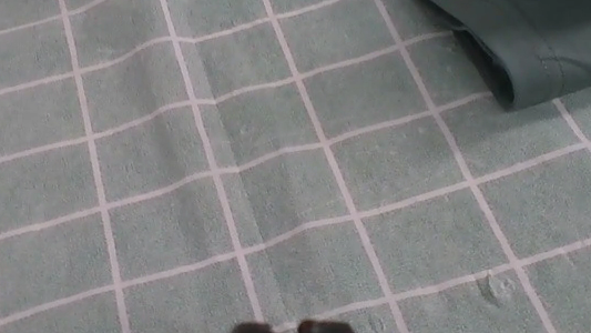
Question: Estimate how far from the lens the surface at 295,305 is. I need it in centimetres. Roughly is fine.
Answer: 36

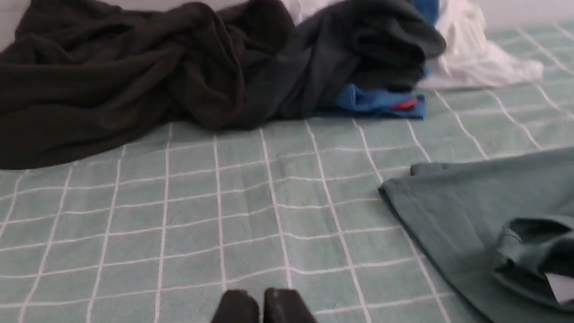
Question: Estimate how far from the lens the surface at 373,277 is. I need it in centimetres. Roughly is fine.
Answer: 45

